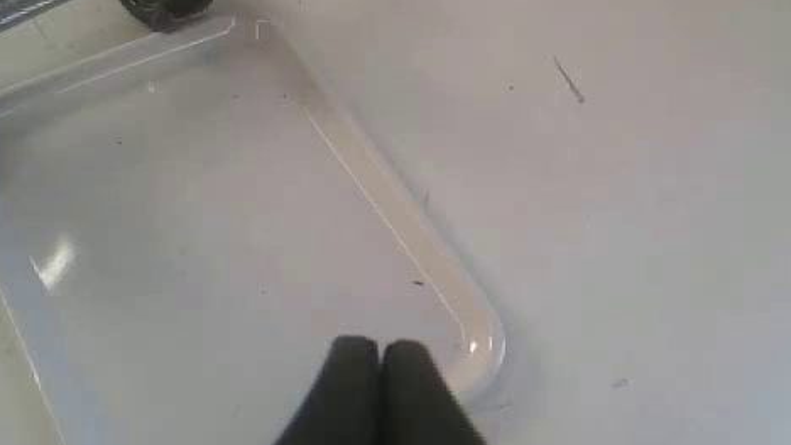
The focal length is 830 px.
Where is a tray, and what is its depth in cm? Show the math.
Pixel: (154, 210)
Edges: (26, 352), (389, 168)
Size in pixels = sqrt((389 - 26)**2 + (352 - 168)**2) = 407 px
True size ~ 20.3 cm
Distance from the camera = focal length * true size / size in pixels = 830 * 20.3 / 407 = 41.4 cm
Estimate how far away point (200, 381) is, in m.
0.39
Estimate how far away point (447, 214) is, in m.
0.45
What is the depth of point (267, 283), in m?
0.42
